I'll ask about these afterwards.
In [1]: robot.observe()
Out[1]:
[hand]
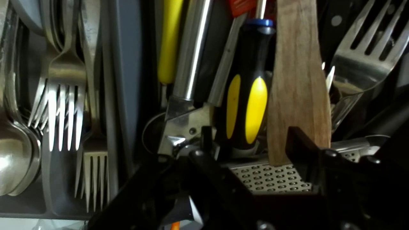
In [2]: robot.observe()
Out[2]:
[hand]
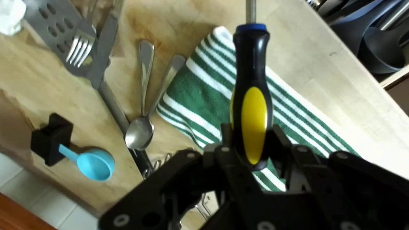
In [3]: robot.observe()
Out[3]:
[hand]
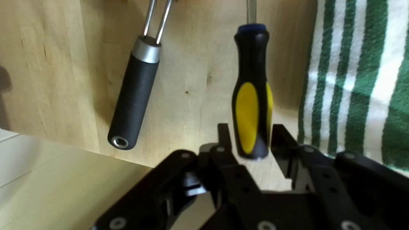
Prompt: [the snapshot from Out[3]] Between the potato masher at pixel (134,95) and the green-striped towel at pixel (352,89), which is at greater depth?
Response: The potato masher.

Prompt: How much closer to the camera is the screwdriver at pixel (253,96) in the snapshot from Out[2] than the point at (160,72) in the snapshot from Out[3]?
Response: 0.080 m.

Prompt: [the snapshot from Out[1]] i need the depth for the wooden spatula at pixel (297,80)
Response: ~0.170 m.

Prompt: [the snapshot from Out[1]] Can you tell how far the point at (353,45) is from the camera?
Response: ~0.179 m.

